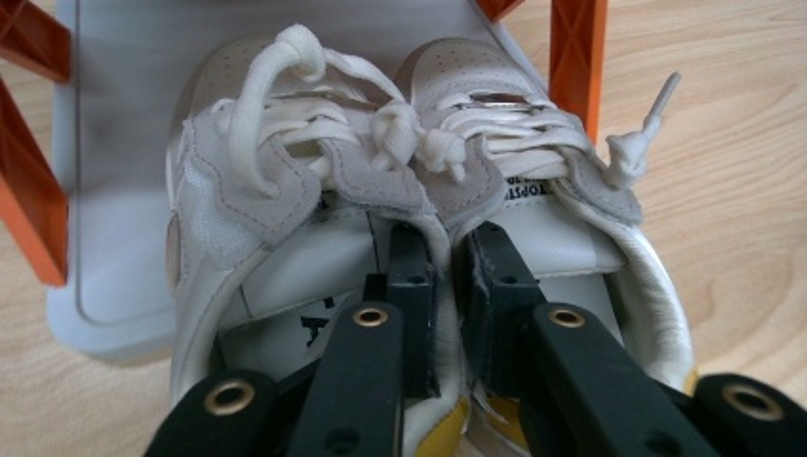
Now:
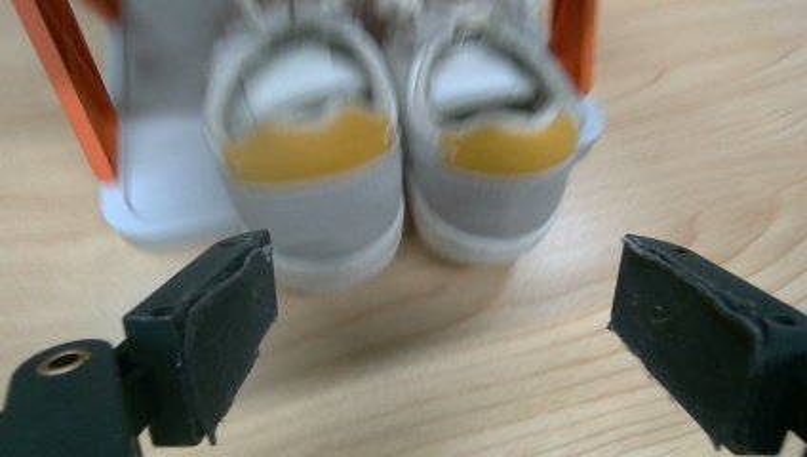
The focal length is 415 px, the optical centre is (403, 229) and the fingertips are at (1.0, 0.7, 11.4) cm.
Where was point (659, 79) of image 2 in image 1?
[663, 124]
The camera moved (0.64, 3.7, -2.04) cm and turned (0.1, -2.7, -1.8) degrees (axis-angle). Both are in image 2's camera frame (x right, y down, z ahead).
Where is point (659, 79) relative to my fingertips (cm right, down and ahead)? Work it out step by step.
Match in image 1: (663, 124)
Lens distortion: small
Corrected for the turn = (663, 124) rotated by (-0.1, 2.7, 1.8) degrees = (694, 130)
Disparity in y = 130 - 79 = 51 px
Pixels from centre = 130 - 229 = -99 px
Depth = (focal length * move down - pixels from centre * move ahead) / disparity = (415 * 3.7 - (-99) * (-2.04)) / 51 = (1535.5 - 201.96) / 51 = 1333.54 / 51 = 26.1 cm
Right of the camera: about 16.3 cm
Down from the camera: about -9.5 cm
Offset = (right, down, depth) - fingertips = (16.3, -9.5, 26.1) - (1.0, 0.7, 11.4) = (15.3, -10.2, 14.7) cm
Is that point where the fingertips would close? no
